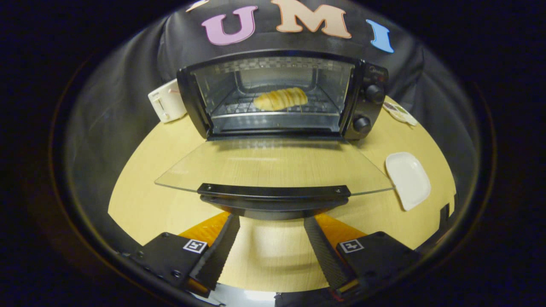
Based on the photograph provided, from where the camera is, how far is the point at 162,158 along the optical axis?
0.933ft

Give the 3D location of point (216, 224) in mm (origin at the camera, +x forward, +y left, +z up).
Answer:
(103, 53, -66)

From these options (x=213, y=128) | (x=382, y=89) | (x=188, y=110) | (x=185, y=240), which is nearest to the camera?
(x=185, y=240)

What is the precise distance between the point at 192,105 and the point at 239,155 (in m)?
0.142

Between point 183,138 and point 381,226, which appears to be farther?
point 183,138

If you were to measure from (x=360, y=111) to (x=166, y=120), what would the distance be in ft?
1.971

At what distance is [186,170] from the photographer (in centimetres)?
24.8

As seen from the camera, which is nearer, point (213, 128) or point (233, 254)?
point (233, 254)

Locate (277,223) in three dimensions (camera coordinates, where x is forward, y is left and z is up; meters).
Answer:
(0.174, -0.001, -0.102)

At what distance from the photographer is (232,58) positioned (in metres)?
0.138

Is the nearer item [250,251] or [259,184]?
[250,251]

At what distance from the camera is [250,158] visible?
25.9cm

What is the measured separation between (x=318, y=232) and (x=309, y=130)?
197 millimetres

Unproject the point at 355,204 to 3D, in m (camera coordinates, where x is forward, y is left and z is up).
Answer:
(0.186, -0.127, -0.082)

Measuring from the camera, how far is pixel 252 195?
0.369 feet

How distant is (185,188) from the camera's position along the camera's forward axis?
0.714 feet

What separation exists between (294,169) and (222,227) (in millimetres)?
165

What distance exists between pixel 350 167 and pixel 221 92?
1.035ft

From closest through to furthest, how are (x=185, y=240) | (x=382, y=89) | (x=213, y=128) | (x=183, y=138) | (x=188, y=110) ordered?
1. (x=185, y=240)
2. (x=382, y=89)
3. (x=188, y=110)
4. (x=213, y=128)
5. (x=183, y=138)

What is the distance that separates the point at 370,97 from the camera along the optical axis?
156 mm

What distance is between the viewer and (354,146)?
0.273m

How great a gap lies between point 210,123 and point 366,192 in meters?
0.313

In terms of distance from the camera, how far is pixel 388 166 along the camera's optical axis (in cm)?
22.0
